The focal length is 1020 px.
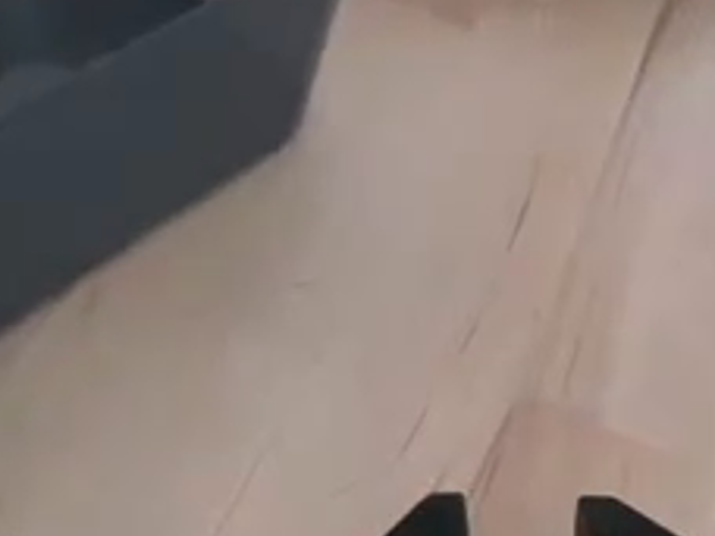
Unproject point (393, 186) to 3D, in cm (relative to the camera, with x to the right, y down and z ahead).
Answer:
(0.9, -1.9, 24.2)

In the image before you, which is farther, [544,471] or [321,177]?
[321,177]

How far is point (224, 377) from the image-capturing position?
8.01 inches

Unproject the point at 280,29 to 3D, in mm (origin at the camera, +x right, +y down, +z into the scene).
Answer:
(-14, -46, 206)

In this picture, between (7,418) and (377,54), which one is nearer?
(7,418)

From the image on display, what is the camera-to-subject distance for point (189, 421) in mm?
196

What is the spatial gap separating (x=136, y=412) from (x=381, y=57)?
12.0cm

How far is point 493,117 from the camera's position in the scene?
26.3 centimetres

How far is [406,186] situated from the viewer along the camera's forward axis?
243 millimetres

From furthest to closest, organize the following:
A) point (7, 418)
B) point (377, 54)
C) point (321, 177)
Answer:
1. point (377, 54)
2. point (321, 177)
3. point (7, 418)

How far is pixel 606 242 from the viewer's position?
242 millimetres

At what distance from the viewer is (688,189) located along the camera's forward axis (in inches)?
10.14

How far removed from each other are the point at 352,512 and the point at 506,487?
0.03 metres

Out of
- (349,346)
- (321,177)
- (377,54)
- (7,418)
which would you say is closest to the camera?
(7,418)

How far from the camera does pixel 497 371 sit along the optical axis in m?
0.21

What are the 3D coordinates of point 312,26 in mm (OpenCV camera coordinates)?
(-9, -49, 216)

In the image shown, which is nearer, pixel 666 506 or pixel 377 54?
pixel 666 506

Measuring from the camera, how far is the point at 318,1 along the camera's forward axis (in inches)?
8.33

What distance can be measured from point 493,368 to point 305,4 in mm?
83

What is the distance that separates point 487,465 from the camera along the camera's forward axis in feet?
0.66

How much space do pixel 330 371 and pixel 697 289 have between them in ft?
0.30

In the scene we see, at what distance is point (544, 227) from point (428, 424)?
6.4cm

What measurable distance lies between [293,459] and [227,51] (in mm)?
78
